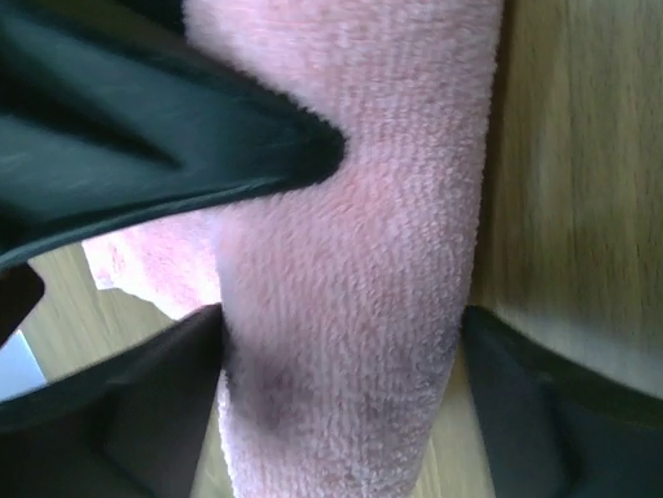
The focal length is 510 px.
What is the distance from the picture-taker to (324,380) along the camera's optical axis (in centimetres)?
12.8

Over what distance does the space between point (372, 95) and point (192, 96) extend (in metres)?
0.036

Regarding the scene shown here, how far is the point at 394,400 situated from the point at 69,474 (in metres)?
0.080

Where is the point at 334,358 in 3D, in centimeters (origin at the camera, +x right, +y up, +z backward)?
(0.1, -2.7, -12.6)

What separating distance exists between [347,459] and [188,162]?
0.285 feet

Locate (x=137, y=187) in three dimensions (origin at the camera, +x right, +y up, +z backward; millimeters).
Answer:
(-40, 13, -109)

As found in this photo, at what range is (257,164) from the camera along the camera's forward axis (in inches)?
4.21

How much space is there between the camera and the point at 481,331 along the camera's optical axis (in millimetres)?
125

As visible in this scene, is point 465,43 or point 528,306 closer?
point 465,43

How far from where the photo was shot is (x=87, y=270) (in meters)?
0.361

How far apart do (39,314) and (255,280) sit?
0.455 m

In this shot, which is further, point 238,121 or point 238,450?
point 238,450

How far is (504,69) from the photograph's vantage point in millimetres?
123

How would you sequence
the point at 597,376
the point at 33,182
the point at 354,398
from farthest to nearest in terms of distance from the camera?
the point at 354,398
the point at 33,182
the point at 597,376

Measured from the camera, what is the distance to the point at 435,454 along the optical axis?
201 mm

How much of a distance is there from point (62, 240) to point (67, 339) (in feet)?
1.317

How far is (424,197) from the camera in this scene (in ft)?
0.380

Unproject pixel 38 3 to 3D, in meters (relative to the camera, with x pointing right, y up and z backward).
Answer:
(-0.050, 0.042, -0.089)

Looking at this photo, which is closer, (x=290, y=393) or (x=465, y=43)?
(x=465, y=43)

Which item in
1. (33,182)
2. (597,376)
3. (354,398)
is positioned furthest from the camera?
(354,398)

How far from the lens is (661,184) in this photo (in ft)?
0.362

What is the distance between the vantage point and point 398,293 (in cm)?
12.1

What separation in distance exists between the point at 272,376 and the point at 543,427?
0.071 metres
